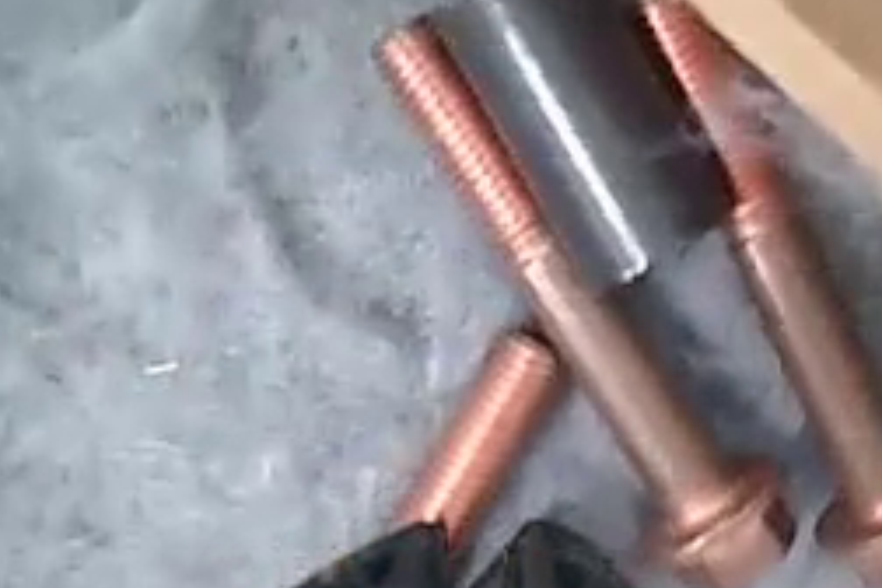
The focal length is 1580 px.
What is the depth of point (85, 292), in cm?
19.5
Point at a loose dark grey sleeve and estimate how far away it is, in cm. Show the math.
Position in the image: (568, 113)
Endpoints: (517, 157), (666, 66)
Apparent span = sqrt((666 - 517)^2 + (157 - 66)^2) = 175 px
Actual span: about 2.0 cm
Distance from the camera = focal length * actual span / apparent span = 1580 * 2.0 / 175 = 18.1 cm
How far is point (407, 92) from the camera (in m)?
0.18
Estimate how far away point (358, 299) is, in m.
0.19
